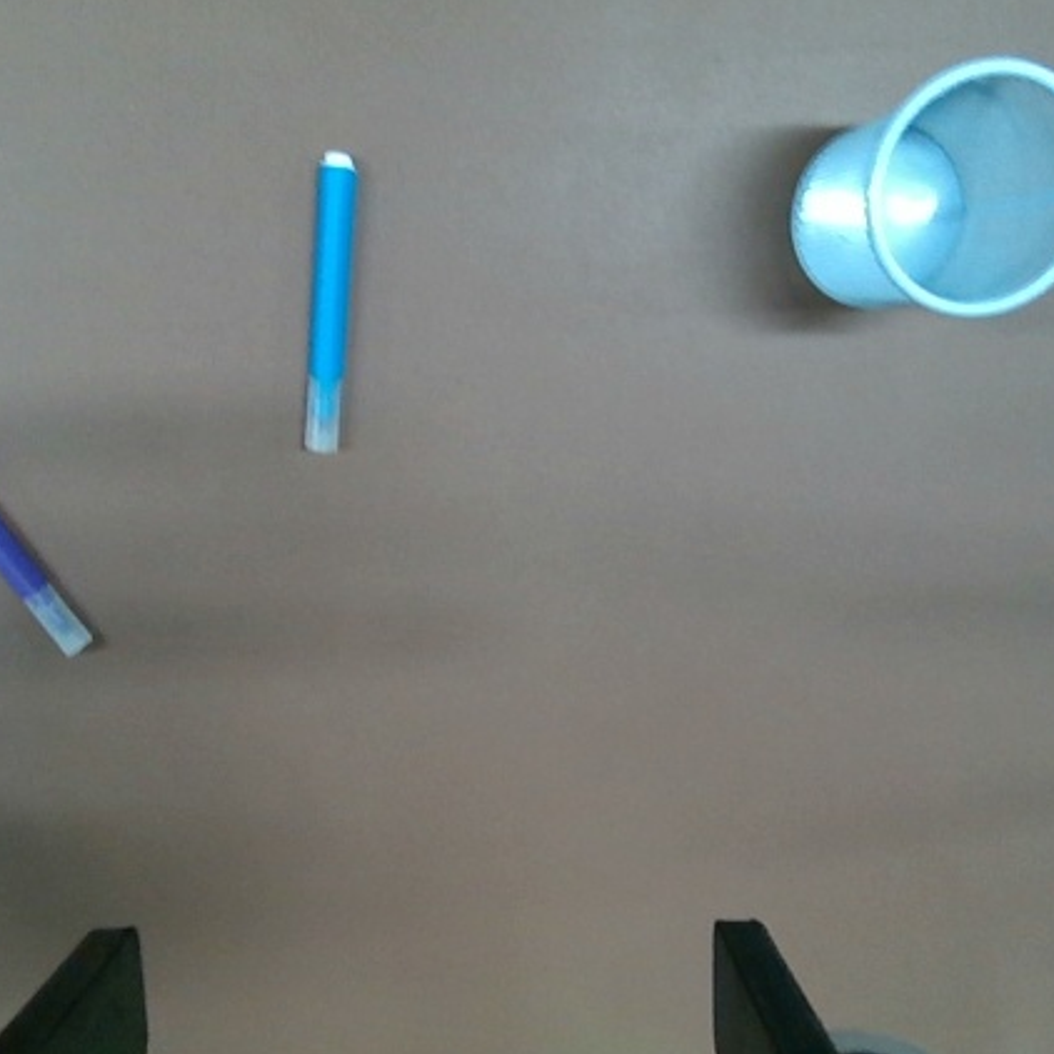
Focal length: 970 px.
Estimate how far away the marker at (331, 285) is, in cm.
43.0
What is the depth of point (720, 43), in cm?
42.4
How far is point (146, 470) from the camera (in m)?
0.469
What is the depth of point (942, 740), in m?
0.535
